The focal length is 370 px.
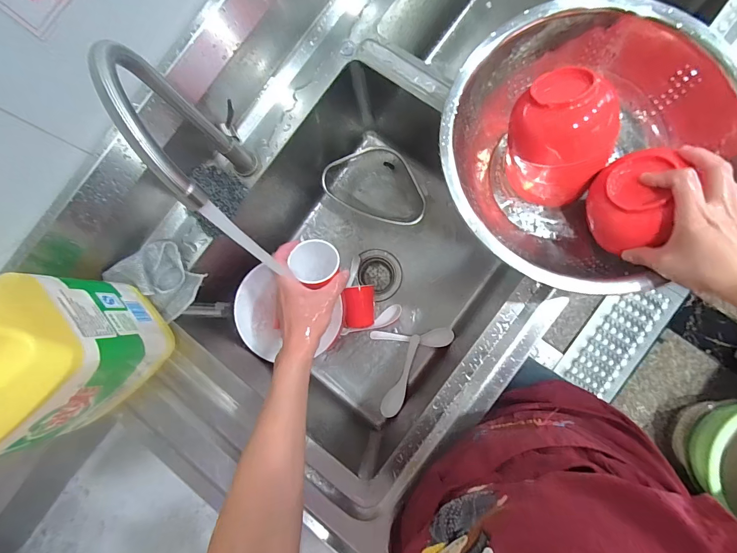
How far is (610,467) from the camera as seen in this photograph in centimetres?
33.0

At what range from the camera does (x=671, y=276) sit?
1.226 ft

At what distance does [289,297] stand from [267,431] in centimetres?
16.2

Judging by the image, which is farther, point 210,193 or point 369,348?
point 369,348

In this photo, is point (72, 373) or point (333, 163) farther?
point (333, 163)

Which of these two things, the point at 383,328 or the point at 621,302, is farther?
the point at 621,302

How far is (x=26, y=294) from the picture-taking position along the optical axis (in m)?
0.367

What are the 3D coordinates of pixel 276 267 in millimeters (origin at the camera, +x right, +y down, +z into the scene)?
(-114, -11, 459)

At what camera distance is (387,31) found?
61.4cm

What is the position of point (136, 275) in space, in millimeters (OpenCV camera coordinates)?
(-345, -1, 552)

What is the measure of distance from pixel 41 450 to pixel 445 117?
839mm

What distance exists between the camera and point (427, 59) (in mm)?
821

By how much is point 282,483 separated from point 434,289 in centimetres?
51.7

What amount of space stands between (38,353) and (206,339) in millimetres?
280

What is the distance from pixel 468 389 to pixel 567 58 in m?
0.468

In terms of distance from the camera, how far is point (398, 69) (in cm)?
57.5

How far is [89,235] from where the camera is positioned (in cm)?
49.8

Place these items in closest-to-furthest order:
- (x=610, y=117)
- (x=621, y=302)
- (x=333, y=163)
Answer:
(x=610, y=117), (x=333, y=163), (x=621, y=302)

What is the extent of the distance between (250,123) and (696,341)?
145.8 centimetres

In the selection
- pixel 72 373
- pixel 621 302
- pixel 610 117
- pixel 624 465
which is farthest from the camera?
pixel 621 302

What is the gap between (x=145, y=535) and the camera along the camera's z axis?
70.3 cm

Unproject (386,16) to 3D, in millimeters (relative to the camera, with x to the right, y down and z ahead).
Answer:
(29, -424, 603)

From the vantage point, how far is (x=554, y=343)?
1245 mm
